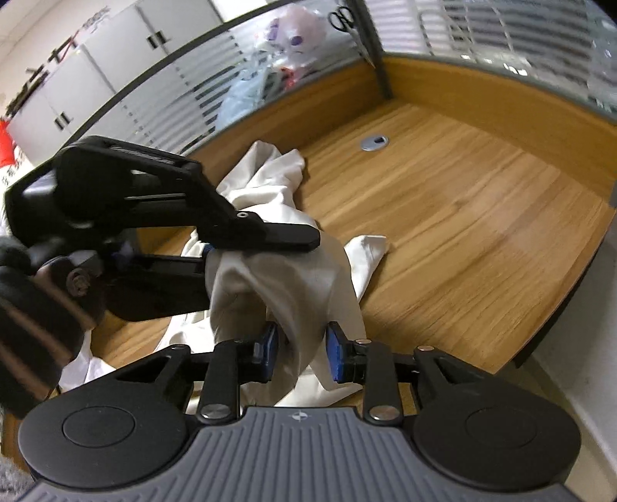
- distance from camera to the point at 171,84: 0.493 meters
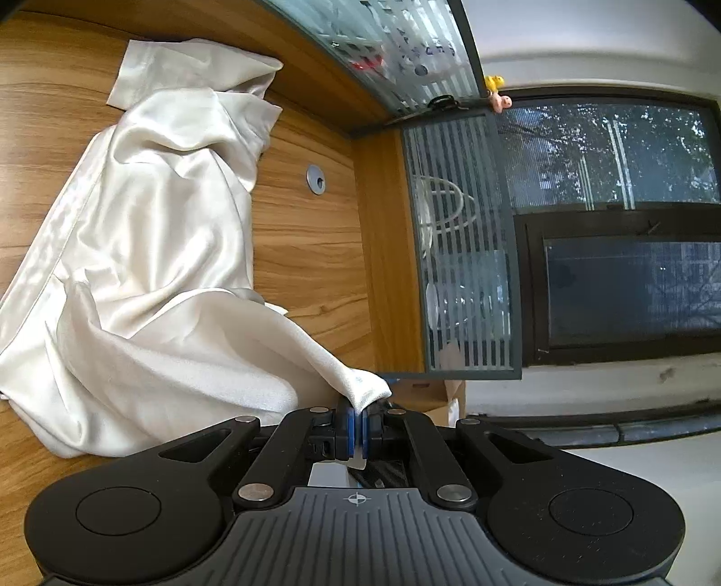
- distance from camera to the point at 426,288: 0.731 meters
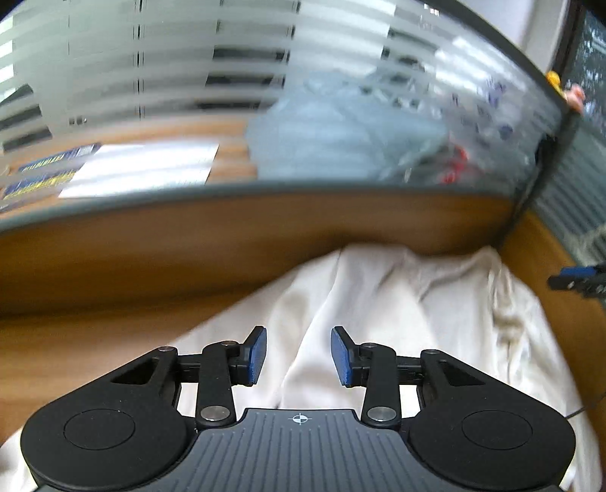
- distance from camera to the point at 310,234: 0.284 meters
